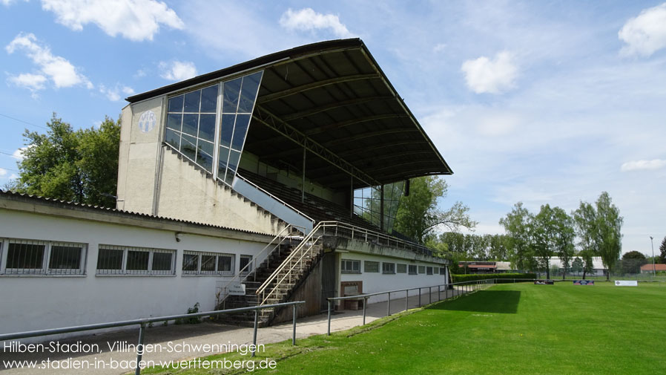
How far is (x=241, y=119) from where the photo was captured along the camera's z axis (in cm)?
2147

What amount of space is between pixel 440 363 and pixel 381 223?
109 feet

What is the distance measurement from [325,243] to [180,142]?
9.75 meters

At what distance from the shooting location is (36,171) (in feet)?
132

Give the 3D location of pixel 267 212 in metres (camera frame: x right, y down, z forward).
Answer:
(-3.07, 1.18, 19.95)

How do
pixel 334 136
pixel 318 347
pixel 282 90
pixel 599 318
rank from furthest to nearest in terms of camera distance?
1. pixel 334 136
2. pixel 282 90
3. pixel 599 318
4. pixel 318 347

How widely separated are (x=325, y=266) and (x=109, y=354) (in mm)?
10988

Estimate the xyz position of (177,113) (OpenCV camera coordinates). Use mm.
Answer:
(-8138, -3885, 22375)

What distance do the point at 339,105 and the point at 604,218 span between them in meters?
73.8

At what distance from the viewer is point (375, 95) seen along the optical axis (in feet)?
78.6

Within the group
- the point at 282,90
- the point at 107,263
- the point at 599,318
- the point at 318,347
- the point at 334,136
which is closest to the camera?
the point at 318,347

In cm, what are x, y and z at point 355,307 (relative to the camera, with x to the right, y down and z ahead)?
(104, 550, 1969)

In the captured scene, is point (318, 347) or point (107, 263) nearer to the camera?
point (318, 347)

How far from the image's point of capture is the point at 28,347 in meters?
8.88

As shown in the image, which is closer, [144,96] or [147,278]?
[147,278]

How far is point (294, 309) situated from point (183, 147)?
585 inches

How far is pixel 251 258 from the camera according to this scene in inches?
669

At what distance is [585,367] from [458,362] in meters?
2.35

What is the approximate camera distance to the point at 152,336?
10.6 m

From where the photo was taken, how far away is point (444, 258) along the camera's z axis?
4275 centimetres

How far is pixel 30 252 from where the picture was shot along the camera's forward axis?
991 centimetres

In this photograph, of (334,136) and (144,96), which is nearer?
(144,96)

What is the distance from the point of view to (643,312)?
1941cm
